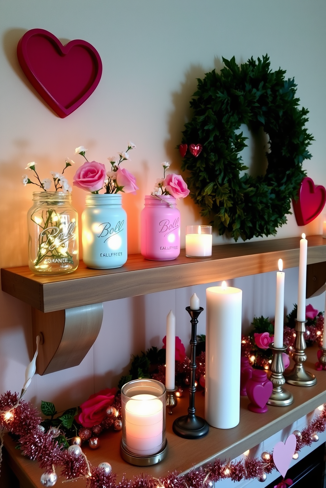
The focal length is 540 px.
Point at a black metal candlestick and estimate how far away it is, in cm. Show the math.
Location: (191, 419)
Edges: (189, 438), (194, 310)
Size in pixels = sqrt((194 - 189)**2 + (438 - 310)**2) = 128 px
Physical size ~ 23.1 cm
Depth = focal length * physical size / size in pixels = 540 * 23.1 / 128 = 97.5 cm
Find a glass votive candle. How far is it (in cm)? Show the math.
Location: (143, 422)
Edges: (143, 379), (143, 465)
Size in pixels = 465 - 379 = 86 px
Physical size ~ 14.4 cm
Depth = focal length * physical size / size in pixels = 540 * 14.4 / 86 = 90.4 cm
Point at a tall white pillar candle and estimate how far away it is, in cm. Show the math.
Location: (222, 355)
Edges: (222, 427), (223, 282)
Size in pixels = sqrt((223 - 222)**2 + (427 - 282)**2) = 145 px
Physical size ~ 26.6 cm
Depth = focal length * physical size / size in pixels = 540 * 26.6 / 145 = 99.1 cm
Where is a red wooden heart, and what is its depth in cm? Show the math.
Location: (59, 69)
Edges: (23, 36), (89, 95)
Size in pixels = sqrt((89 - 23)**2 + (95 - 36)**2) = 89 px
Physical size ~ 15.3 cm
Depth = focal length * physical size / size in pixels = 540 * 15.3 / 89 = 92.8 cm
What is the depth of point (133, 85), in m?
1.057
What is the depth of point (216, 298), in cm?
98.4
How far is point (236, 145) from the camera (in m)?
1.154
